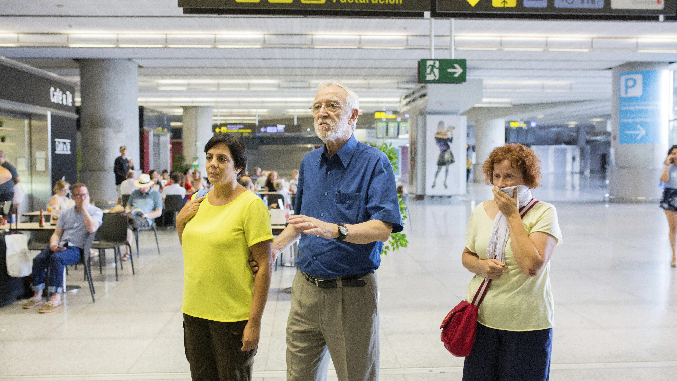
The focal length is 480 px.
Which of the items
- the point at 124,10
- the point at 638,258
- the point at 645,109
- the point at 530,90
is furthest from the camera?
the point at 530,90

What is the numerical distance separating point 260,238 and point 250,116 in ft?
98.3

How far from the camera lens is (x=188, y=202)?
2.06m

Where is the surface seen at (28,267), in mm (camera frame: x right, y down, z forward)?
(-3133, 774, 4895)

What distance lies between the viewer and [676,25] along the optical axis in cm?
1038

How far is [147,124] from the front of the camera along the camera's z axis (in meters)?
21.1

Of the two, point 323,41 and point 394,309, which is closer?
point 394,309

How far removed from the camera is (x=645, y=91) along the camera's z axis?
47.6 feet

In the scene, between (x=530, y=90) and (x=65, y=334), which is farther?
(x=530, y=90)

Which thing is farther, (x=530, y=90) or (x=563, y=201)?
(x=530, y=90)

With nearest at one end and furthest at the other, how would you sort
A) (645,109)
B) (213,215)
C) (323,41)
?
(213,215) → (323,41) → (645,109)

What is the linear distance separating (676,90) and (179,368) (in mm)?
23133

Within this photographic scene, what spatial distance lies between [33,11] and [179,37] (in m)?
2.91

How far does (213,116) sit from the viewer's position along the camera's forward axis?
1135 inches

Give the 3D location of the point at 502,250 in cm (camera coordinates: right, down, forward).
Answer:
(65, 24, 192)

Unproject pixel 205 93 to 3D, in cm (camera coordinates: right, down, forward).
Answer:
(-565, -411, 2062)

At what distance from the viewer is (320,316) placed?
78.6 inches

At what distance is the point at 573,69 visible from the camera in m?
15.6

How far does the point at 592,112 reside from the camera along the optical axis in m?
29.0

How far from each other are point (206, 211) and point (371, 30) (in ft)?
31.1

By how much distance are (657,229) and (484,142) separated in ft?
65.2

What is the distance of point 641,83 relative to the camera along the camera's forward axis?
47.6ft

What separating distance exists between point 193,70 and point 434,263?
11526mm
